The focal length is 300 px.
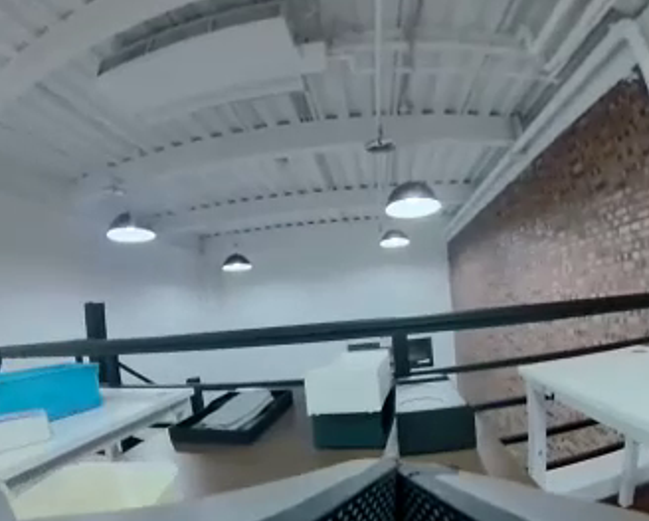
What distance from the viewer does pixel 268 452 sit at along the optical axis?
21.13 inches

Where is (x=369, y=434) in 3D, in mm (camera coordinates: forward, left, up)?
(502, -74, -329)

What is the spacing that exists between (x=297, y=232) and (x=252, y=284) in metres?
1.220

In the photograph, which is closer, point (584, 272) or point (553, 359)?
point (553, 359)

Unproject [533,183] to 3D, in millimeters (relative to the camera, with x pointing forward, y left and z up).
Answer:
(2701, -2156, 918)

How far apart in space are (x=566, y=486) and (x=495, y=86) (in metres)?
3.249

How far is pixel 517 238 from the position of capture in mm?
3097

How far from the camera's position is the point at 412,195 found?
264.2 centimetres

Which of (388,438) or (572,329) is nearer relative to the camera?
(388,438)

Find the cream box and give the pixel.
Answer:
(99,486)

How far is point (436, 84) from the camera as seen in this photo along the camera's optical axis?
2.579 meters

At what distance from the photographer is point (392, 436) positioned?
1.697ft

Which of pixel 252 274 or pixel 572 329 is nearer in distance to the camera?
pixel 572 329

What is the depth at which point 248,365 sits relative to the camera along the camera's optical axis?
14.846ft

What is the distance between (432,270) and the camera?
16.556 feet

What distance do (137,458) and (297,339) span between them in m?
0.733

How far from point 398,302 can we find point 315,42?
4.063 meters

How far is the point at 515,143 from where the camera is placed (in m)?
2.732
